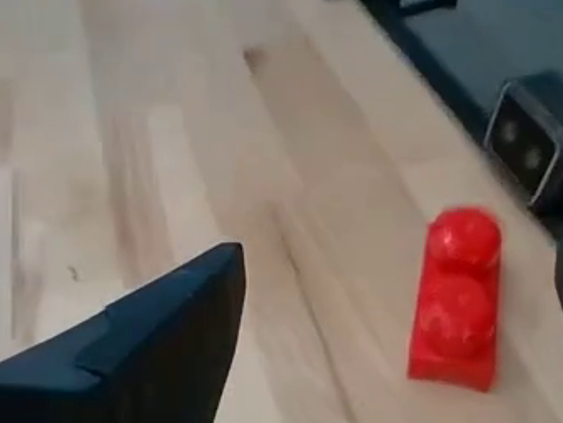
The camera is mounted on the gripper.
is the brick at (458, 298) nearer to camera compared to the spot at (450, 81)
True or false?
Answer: true
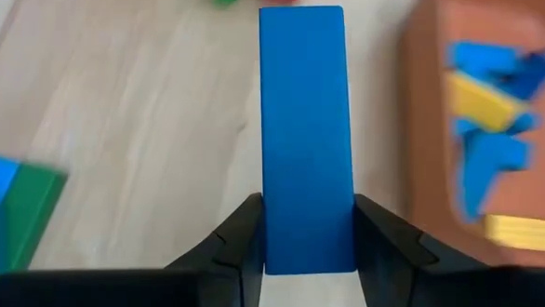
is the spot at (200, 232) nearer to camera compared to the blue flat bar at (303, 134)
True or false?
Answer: false
